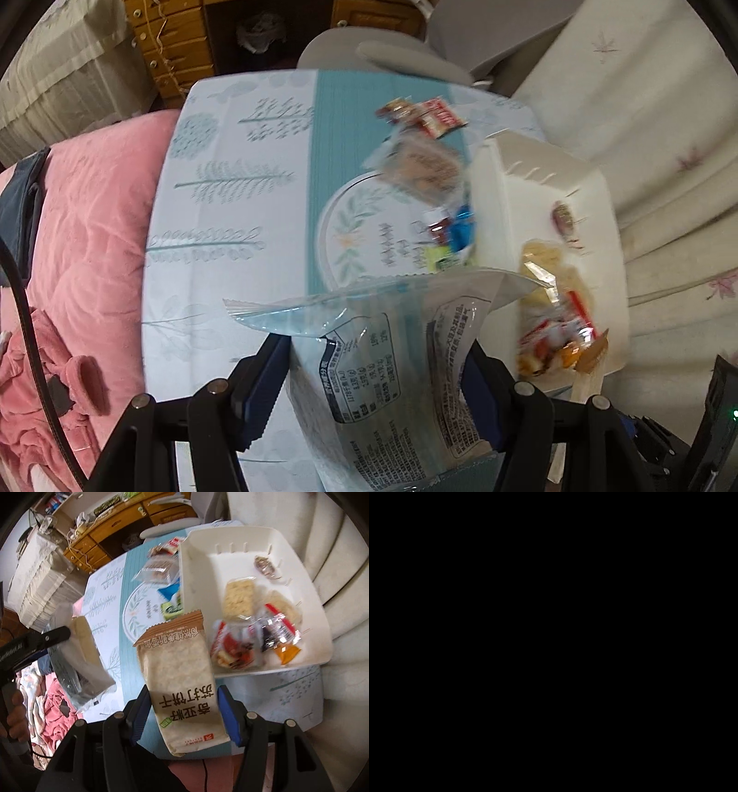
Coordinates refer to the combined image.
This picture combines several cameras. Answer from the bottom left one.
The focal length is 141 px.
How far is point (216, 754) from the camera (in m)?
0.226
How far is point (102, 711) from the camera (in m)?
0.310
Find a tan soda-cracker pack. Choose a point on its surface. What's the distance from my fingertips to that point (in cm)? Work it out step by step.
Where the fingertips would meet: at (185, 689), depth ≈ 12.9 cm
Tan soda-cracker pack: at (181, 676), depth ≈ 10.0 cm
Ahead = object depth - fingertip depth = 10.0 - 12.9 = -2.9 cm
Right of the fingertips ≈ -0.3 cm
Down from the fingertips ≈ -1.8 cm
Distance = sqrt(ahead^2 + right^2 + down^2) = sqrt((-2.9)^2 + (-0.3)^2 + (-1.8)^2) = 3.4 cm
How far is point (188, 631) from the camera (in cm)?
10.1
